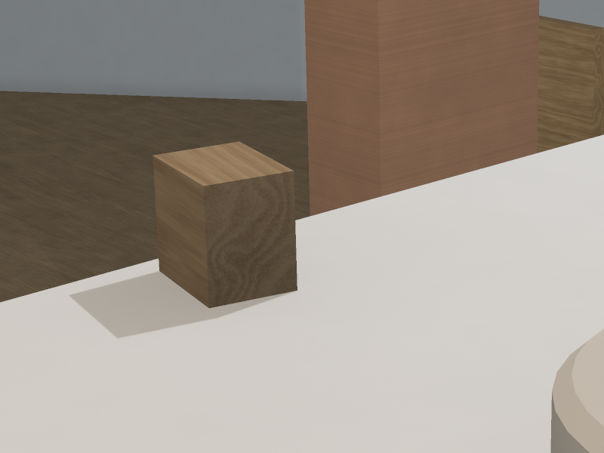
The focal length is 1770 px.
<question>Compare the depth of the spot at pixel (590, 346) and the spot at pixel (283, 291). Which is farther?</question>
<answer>the spot at pixel (283, 291)</answer>
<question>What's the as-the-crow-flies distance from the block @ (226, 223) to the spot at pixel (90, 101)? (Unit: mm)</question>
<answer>3553 mm</answer>
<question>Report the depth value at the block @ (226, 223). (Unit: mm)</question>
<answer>508 mm</answer>
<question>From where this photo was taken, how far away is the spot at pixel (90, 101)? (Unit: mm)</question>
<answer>4019 mm</answer>
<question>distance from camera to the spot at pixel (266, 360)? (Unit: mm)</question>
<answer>474 mm</answer>
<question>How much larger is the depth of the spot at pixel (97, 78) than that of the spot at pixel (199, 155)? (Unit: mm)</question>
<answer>3541 mm</answer>
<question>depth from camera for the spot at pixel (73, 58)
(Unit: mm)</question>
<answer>4070 mm</answer>
